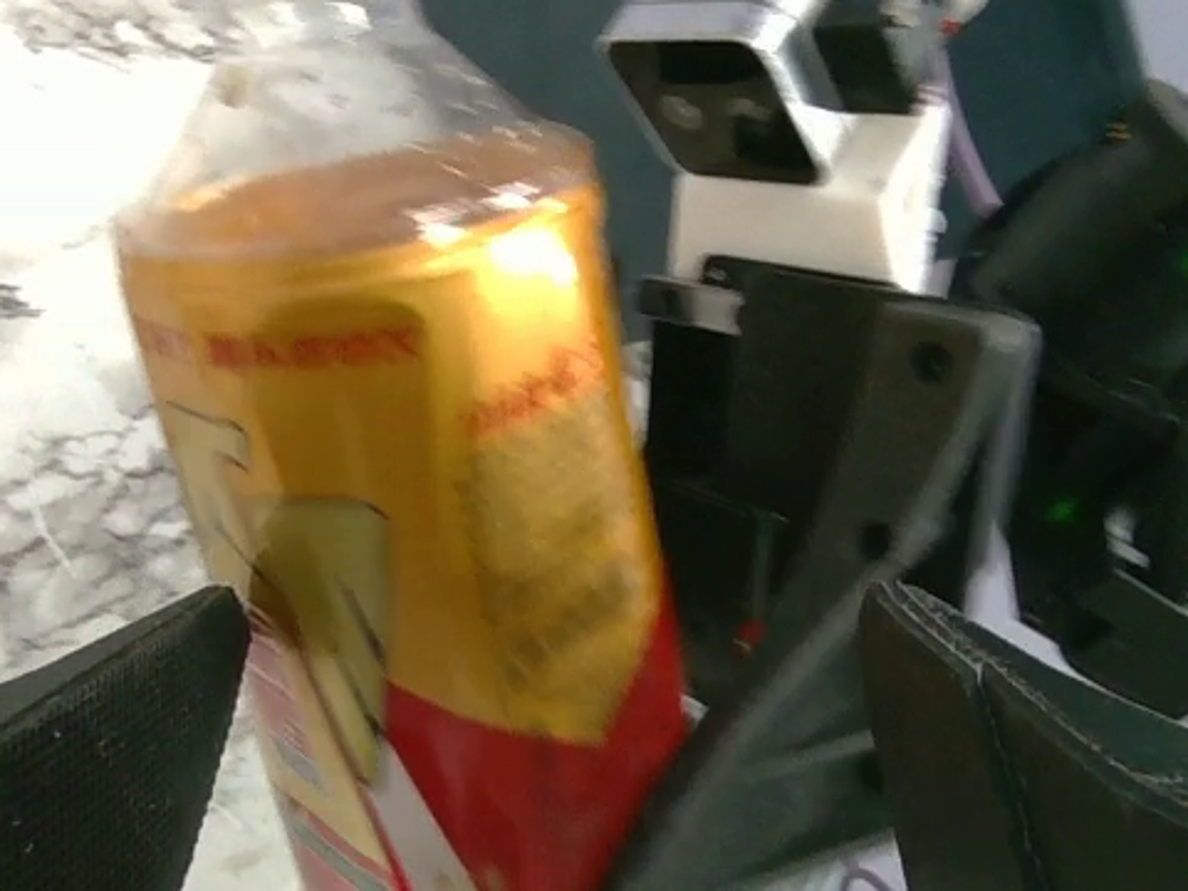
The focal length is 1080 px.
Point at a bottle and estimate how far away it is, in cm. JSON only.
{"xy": [362, 251], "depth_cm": 12.4}
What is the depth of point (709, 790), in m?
0.173
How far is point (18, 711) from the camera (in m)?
0.095
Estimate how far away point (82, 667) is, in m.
0.108
